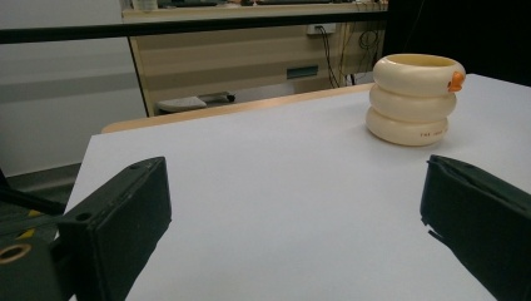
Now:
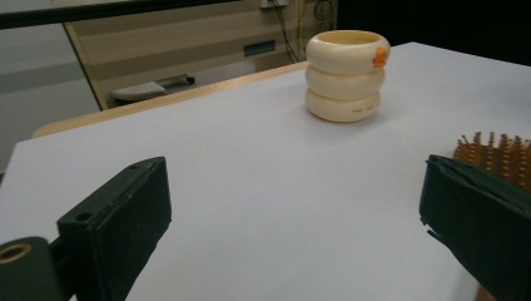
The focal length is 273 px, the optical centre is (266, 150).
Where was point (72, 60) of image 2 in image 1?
[131, 71]
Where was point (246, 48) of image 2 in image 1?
[289, 71]
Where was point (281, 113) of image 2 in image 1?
[339, 131]
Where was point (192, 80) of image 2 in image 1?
[232, 98]
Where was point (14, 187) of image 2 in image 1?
[89, 175]
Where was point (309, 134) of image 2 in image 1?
[371, 154]
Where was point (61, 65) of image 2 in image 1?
[122, 74]
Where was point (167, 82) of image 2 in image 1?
[209, 97]
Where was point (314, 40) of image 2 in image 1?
[383, 61]
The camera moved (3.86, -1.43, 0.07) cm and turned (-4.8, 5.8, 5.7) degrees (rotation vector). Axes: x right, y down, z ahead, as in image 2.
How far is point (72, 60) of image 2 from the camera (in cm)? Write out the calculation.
In image 1: (131, 71)
Lens distortion: small
With the camera's turn undone = (131, 71) rotated by (4.8, -5.8, -5.7) degrees = (81, 57)
Parallax in x = 81 - 72 = 9 px, too small to triangulate
Depth by eye ≈ 115.2 cm
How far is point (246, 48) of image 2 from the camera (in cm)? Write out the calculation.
In image 1: (289, 71)
Lens distortion: small
With the camera's turn undone = (289, 71) rotated by (4.8, -5.8, -5.7) degrees = (252, 45)
Parallax in x = 252 - 246 = 6 px, too small to triangulate
Depth by eye ≈ 156.4 cm
